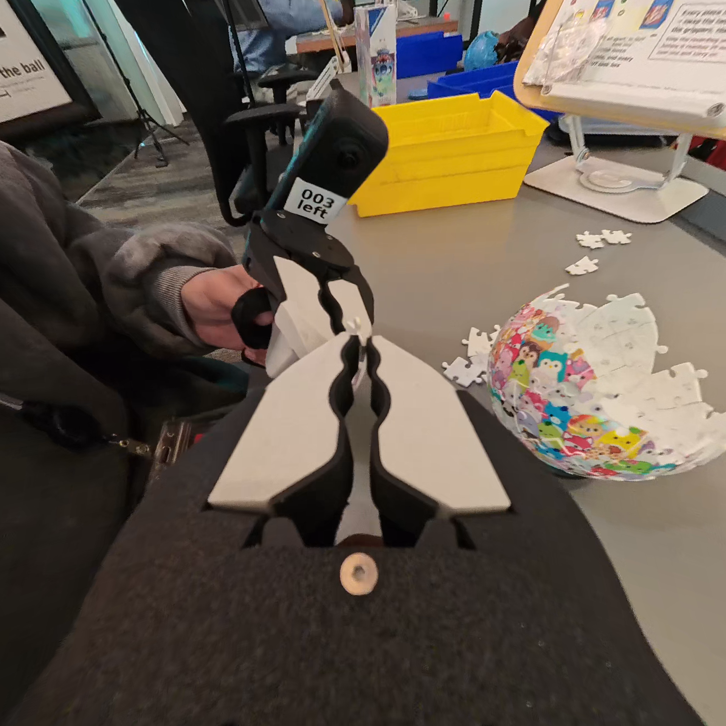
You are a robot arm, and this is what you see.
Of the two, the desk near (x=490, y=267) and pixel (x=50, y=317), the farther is the desk near (x=490, y=267).
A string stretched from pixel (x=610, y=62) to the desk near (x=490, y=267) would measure 29 centimeters.
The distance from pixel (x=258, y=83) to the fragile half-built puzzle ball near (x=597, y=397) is 167 centimeters.
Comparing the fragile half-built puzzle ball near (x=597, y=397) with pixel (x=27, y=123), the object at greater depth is pixel (x=27, y=123).
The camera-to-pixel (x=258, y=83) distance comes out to 123 centimeters.
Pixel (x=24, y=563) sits 17 centimeters from the camera.
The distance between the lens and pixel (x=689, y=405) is 20 centimeters.
